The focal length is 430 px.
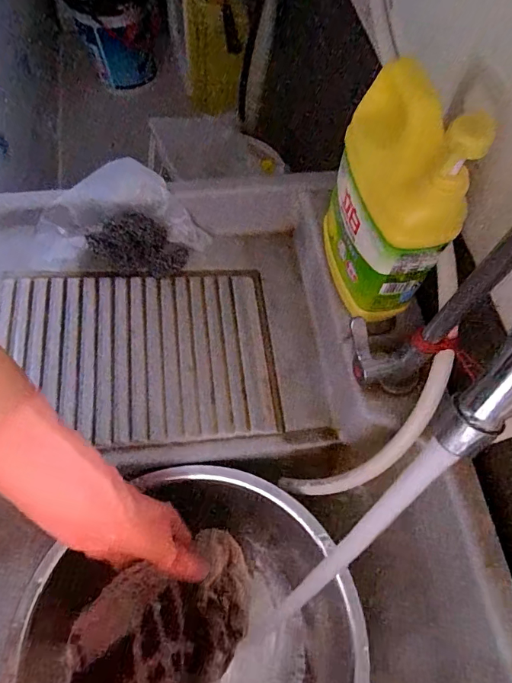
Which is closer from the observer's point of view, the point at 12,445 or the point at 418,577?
the point at 12,445

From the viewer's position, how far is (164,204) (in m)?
0.557

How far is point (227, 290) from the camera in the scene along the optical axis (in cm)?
56.9

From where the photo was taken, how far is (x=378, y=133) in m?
0.363

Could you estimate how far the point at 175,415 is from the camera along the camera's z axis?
0.490m

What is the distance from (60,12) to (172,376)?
397 mm

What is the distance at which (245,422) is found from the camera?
50.2 centimetres

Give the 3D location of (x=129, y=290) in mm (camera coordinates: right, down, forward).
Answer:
(-160, -64, 543)

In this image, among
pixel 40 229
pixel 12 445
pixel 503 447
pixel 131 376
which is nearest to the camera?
pixel 12 445

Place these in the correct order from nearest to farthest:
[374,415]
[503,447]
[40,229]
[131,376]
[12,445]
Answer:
[12,445], [503,447], [374,415], [131,376], [40,229]

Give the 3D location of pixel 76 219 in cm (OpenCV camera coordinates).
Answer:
(-23.3, -15.9, 55.8)

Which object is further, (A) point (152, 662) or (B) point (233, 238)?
(B) point (233, 238)

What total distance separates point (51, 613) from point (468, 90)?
2.197 ft

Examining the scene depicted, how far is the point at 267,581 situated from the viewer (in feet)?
1.753

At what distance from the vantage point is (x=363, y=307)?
17.61 inches

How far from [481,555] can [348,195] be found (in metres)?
0.364

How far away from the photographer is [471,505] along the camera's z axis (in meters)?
0.411

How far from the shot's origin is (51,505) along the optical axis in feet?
1.154

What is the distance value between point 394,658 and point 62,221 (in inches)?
26.37

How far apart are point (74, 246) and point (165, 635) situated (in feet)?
1.485

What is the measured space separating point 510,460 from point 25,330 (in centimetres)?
52.7

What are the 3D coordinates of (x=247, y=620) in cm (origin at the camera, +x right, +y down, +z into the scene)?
(-1.0, 32.7, 50.4)

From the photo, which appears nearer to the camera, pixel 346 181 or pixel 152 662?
pixel 152 662
